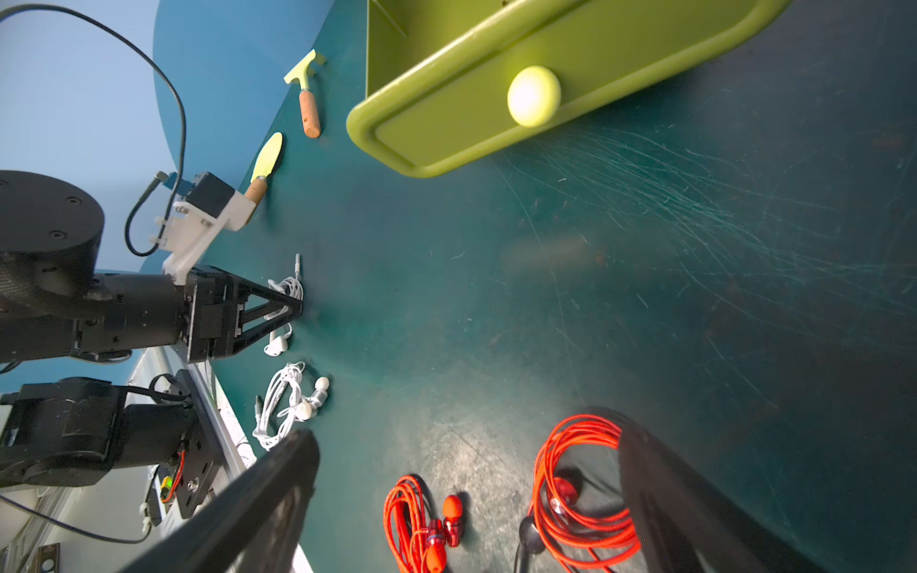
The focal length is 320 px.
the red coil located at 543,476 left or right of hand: right
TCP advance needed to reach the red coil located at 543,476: 50 millimeters
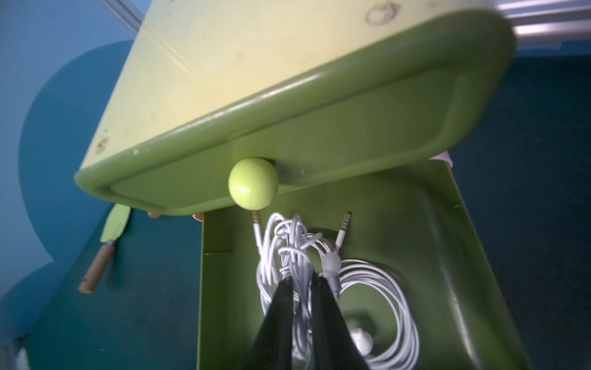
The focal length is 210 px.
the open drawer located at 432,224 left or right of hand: right
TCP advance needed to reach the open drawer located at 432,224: 64 millimeters
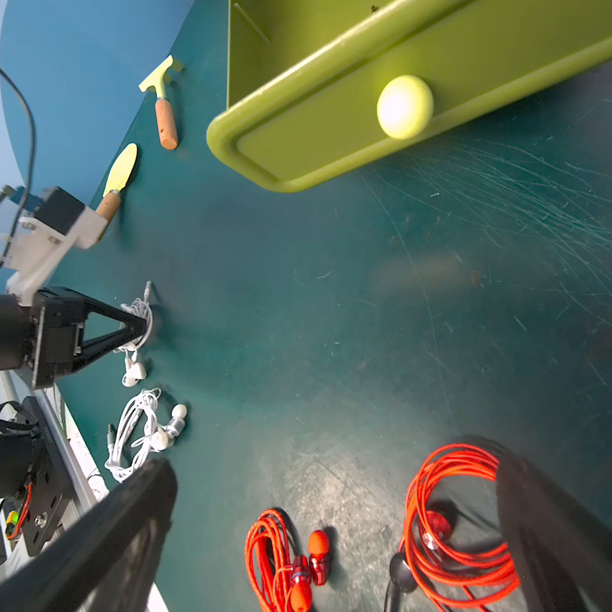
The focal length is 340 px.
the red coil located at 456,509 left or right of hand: right
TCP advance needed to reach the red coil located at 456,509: 51 millimeters
